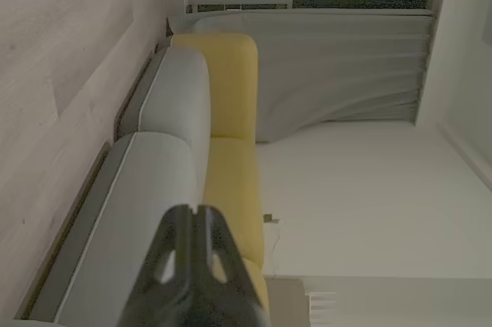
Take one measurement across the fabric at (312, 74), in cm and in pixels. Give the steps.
Real size ≈ 91.6 cm
Endpoints: (312, 10), (312, 123)
Apparent size = 123 - 10 = 113 px
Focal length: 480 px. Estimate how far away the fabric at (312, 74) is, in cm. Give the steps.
Depth = focal length × real size / apparent size = 480 × 91.6 / 113 = 389.1 cm
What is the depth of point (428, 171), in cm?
358.6
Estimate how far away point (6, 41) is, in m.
1.092
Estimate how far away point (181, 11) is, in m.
3.861
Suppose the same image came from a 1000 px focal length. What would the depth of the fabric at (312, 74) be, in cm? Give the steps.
Depth = focal length × real size / apparent size = 1000 × 91.6 / 113 = 810.6 cm
